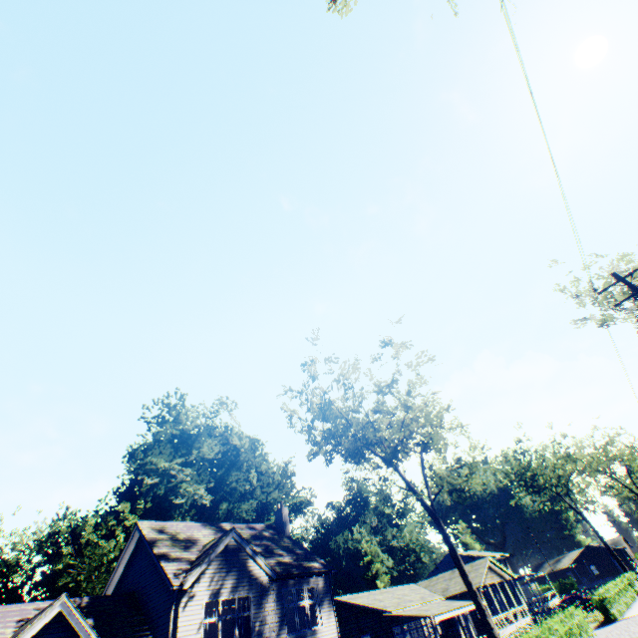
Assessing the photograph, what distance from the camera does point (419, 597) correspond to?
32.9 metres

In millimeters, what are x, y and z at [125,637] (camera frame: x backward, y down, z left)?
(-14578, 14555, 8861)

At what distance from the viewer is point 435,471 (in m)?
27.4

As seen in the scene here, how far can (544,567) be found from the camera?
75688 mm

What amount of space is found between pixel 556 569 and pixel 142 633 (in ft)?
310

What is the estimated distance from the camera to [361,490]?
74812 millimetres

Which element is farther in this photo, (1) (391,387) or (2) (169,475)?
(2) (169,475)

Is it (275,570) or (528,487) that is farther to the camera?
(528,487)

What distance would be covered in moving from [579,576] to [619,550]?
10.4 m

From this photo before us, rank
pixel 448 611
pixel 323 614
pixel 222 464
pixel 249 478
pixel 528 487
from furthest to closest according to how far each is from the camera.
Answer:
pixel 528 487, pixel 249 478, pixel 222 464, pixel 448 611, pixel 323 614

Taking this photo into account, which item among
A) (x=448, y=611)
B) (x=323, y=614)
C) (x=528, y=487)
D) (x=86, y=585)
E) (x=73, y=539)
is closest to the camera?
(x=323, y=614)

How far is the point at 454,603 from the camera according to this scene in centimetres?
3045

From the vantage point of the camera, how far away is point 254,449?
57.6 meters

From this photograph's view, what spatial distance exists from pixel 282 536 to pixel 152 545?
33.6ft

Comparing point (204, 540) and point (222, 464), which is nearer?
point (204, 540)

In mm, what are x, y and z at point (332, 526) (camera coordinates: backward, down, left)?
(-73375, 47808, -3096)

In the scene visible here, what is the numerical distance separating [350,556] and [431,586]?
37.0 m

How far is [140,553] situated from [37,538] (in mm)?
29103

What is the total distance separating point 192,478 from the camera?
44.7 meters

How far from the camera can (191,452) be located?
46.3 metres

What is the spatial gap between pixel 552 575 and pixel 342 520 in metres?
50.5

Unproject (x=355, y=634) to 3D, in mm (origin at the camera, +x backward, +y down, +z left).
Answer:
(-29406, 29085, -3354)

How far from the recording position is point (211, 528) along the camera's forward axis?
22.0m
